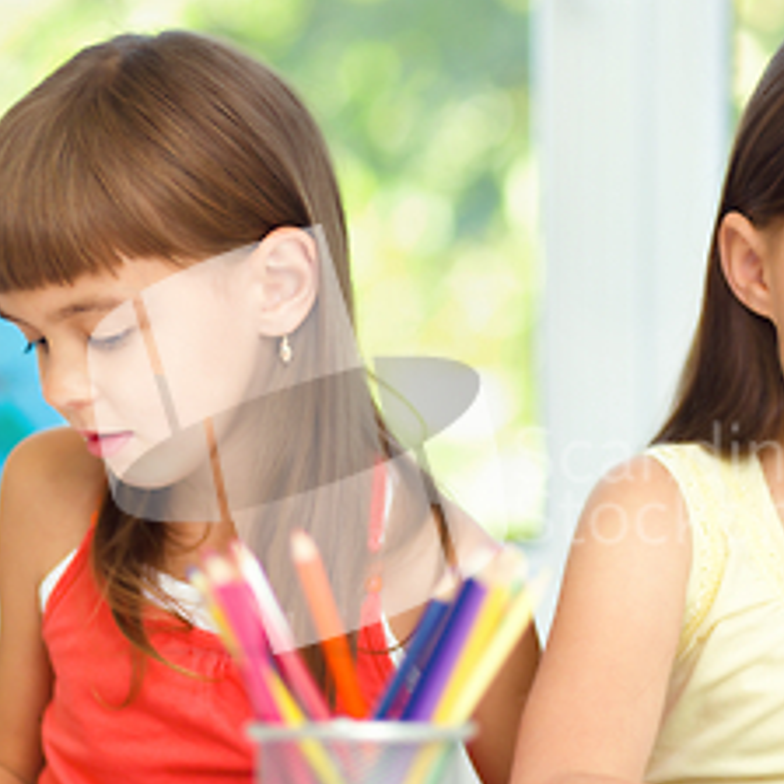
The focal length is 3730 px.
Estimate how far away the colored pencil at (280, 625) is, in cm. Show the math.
Edges: (234, 544), (320, 721)
Real size parallel to the image plane ≈ 8.8 cm
Size in pixels = √((320 − 234)² + (721 − 544)²) = 197 px
Distance from the camera = focal length × real size ÷ size in pixels = 3730 × 8.8 ÷ 197 = 166.6 cm
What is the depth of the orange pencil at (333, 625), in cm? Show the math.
Edges: (296, 530), (357, 719)
Real size parallel to the image plane ≈ 8.8 cm
Size in pixels = √((357 − 296)² + (719 − 530)²) = 199 px
Distance from the camera = focal length × real size ÷ size in pixels = 3730 × 8.8 ÷ 199 = 164.9 cm
